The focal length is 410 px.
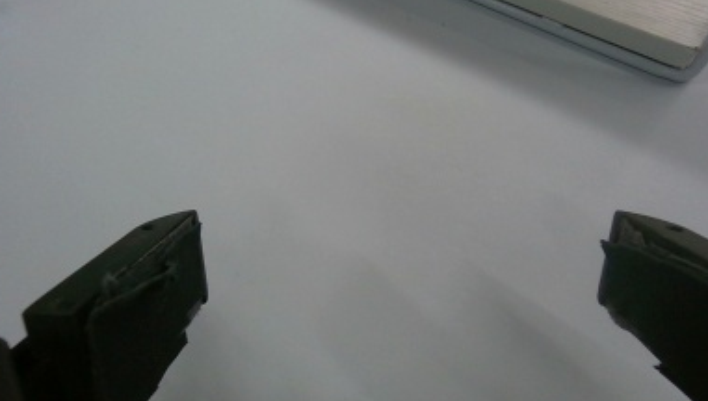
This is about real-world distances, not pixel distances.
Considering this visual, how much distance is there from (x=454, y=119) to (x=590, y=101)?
5.6 centimetres

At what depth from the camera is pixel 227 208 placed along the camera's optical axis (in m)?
0.152

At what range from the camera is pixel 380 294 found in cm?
12.9

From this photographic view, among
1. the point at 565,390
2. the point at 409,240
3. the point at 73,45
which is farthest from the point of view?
the point at 73,45

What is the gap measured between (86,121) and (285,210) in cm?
10.8

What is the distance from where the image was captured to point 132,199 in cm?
15.9

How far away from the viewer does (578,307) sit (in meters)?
0.120

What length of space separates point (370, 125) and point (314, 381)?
9.8 centimetres

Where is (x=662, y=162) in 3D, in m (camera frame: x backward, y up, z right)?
(-0.142, 0.014, 0.112)

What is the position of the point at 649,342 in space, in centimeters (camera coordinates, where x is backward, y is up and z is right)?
(-7.4, -2.7, 5.6)

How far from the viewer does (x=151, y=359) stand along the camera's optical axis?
0.229ft

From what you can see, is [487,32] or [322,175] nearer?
[322,175]

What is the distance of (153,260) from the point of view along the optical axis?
0.072 meters

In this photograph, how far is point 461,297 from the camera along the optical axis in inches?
4.94

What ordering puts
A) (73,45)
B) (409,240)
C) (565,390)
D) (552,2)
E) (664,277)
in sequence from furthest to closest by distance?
1. (73,45)
2. (552,2)
3. (409,240)
4. (565,390)
5. (664,277)

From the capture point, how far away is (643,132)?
0.492 feet

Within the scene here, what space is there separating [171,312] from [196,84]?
0.142 m

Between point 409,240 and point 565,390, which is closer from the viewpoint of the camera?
point 565,390

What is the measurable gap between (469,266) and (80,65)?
8.24 inches

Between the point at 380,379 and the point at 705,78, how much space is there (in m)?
0.175

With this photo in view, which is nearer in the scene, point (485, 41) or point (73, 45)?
point (485, 41)

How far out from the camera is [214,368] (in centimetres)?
12.3

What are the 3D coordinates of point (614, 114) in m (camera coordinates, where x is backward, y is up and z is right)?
(-0.156, 0.034, 0.103)
